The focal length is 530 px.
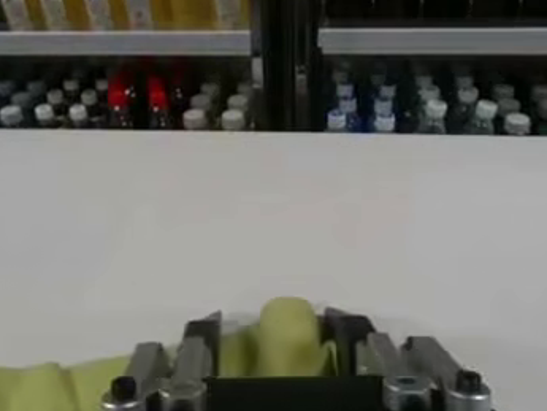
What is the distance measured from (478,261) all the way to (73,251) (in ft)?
0.711

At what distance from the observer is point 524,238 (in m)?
0.286

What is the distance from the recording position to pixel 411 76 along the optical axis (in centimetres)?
101.3

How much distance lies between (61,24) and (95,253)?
2.391ft

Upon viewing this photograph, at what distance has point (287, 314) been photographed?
24.0 centimetres

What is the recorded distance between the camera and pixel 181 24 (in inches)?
34.10

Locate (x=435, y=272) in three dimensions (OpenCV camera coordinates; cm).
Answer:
(8.2, 3.4, 26.7)

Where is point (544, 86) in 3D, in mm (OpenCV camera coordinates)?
(501, -219, 980)

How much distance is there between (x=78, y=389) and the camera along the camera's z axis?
21.5cm

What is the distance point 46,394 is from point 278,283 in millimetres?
115

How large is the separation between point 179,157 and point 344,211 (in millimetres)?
128

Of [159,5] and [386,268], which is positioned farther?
[159,5]

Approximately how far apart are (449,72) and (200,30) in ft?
1.576

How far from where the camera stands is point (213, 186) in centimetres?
33.7

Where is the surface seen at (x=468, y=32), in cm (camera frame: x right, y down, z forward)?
(29.0, -25.6, 78.9)

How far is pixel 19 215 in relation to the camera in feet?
1.042

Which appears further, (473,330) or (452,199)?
(452,199)

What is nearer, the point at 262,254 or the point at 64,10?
the point at 262,254

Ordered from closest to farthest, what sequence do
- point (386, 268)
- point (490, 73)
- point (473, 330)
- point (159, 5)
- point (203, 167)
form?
point (473, 330) < point (386, 268) < point (203, 167) < point (159, 5) < point (490, 73)

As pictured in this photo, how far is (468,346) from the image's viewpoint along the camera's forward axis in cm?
22.7

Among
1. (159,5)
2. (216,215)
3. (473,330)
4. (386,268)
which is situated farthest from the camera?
(159,5)

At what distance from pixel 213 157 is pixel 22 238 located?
134 mm

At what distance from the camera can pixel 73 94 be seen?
1.038m
